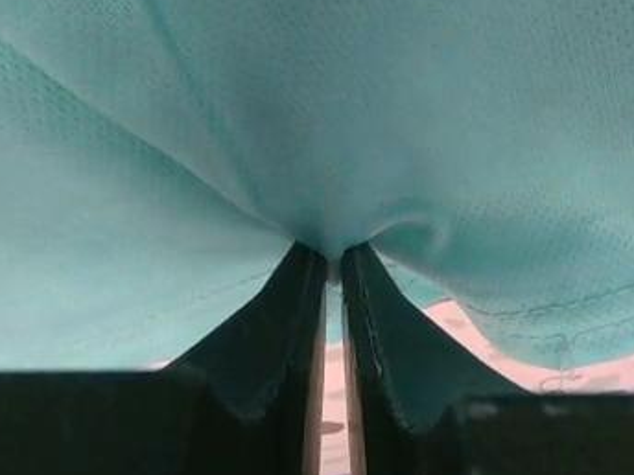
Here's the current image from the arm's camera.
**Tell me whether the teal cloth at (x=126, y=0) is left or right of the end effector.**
left

